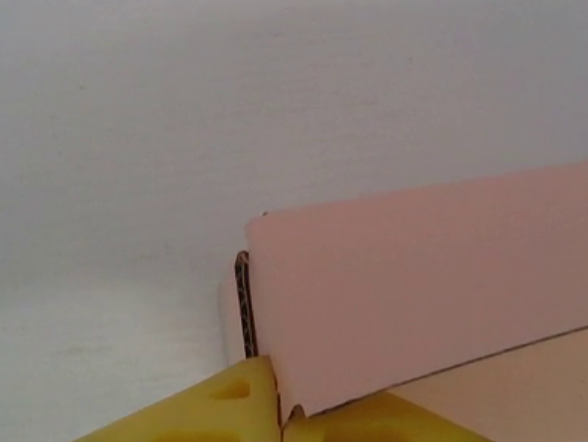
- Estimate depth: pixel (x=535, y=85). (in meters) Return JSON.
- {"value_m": 0.227}
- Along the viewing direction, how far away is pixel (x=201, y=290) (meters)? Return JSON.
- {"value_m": 0.195}
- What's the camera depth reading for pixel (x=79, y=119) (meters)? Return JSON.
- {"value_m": 0.193}
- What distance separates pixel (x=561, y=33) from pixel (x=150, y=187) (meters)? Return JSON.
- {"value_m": 0.169}
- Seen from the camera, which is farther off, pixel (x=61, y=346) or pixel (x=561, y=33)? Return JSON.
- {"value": "pixel (x=561, y=33)"}
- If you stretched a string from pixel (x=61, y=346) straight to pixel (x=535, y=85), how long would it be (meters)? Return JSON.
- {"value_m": 0.194}
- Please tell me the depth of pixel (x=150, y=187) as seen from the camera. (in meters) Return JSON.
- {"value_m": 0.195}
